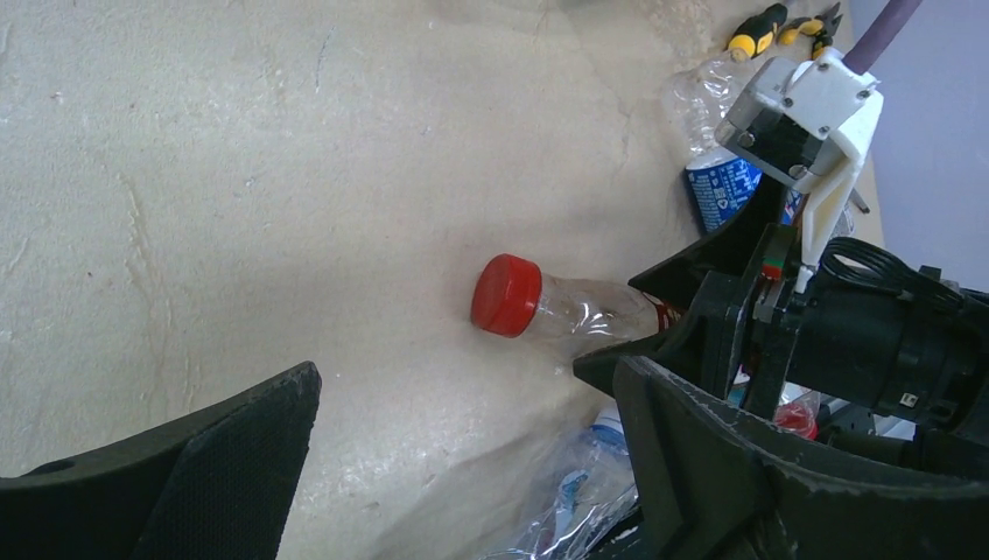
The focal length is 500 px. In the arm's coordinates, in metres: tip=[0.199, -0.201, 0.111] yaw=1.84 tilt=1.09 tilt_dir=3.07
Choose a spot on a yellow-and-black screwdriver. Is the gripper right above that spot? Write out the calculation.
Yellow-and-black screwdriver: pixel (753, 37)
Spot straight below the gripper: (361, 362)
Error right in the image ~ 0.297 m
Error up in the image ~ 0.262 m
Image right, in the arm's axes = (cos(yaw), sin(yaw)) = (cos(1.84), sin(1.84)) = (-0.266, 0.964)
Image up, in the arm's axes = (-sin(yaw), cos(yaw)) = (-0.964, -0.266)
Move = error right * image right + error up * image up = 0.297 * (-0.266, 0.964) + 0.262 * (-0.964, -0.266) = (-0.332, 0.217) m
Target = tip + move = (0.199, -0.201) + (-0.332, 0.217) = (-0.133, 0.016) m
Distance to move = sqrt((-0.332)**2 + 0.217**2) = 0.397 m
Lined up (within 0.02 m)? 0.397 >= 0.02, so no
